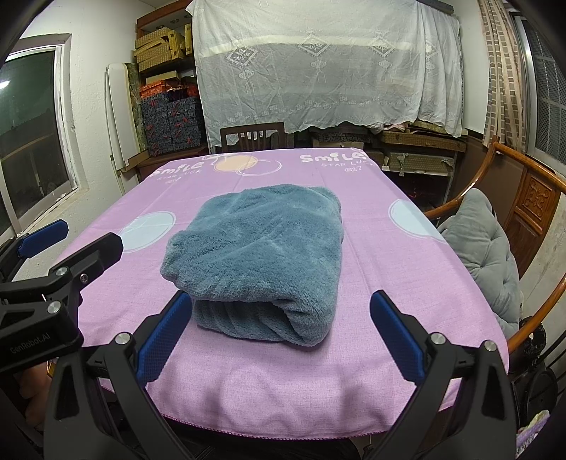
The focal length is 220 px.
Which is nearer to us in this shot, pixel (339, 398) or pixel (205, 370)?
Pixel (339, 398)
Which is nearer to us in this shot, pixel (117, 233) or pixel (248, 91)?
Pixel (117, 233)
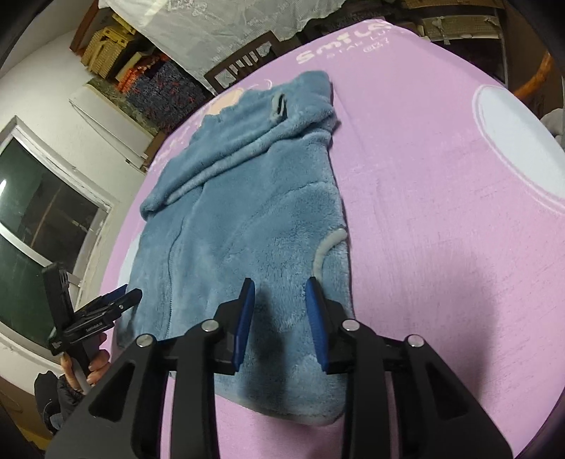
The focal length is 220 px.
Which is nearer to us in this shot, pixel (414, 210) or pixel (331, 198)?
Pixel (414, 210)
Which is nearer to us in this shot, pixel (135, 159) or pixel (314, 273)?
Pixel (314, 273)
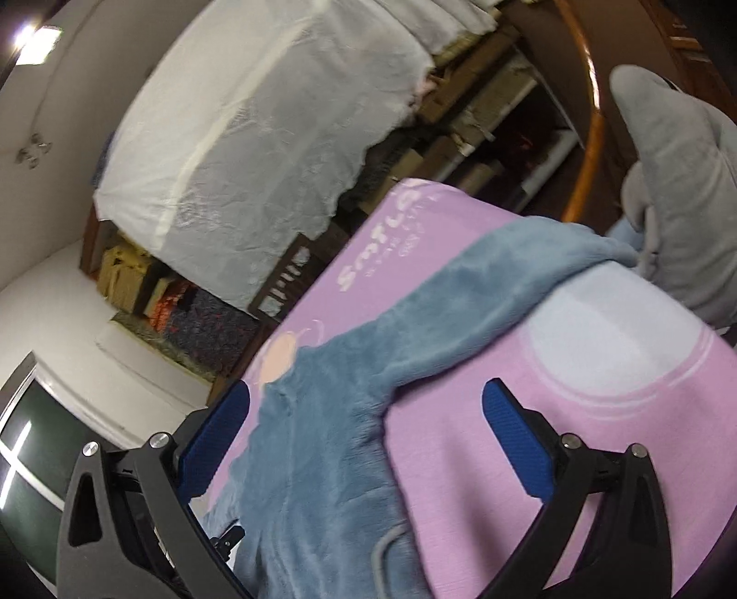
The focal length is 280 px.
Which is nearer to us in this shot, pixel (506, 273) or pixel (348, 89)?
Pixel (506, 273)
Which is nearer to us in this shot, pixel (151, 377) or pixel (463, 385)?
Pixel (463, 385)
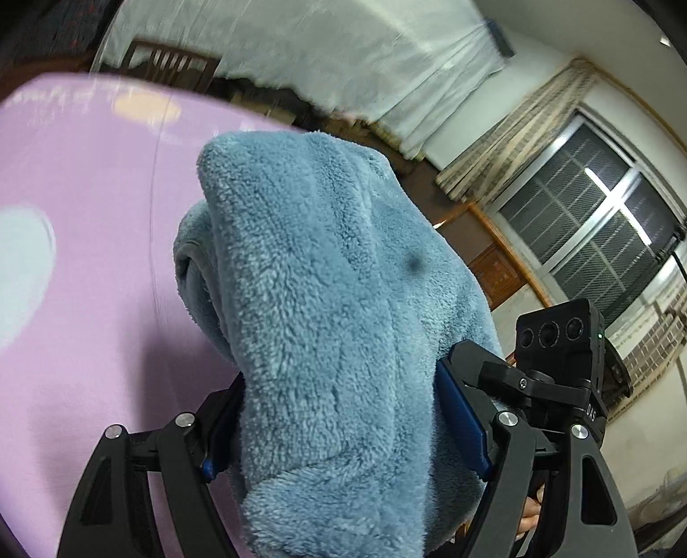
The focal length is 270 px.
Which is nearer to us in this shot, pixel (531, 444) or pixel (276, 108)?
Pixel (531, 444)
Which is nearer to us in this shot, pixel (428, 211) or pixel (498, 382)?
Pixel (498, 382)
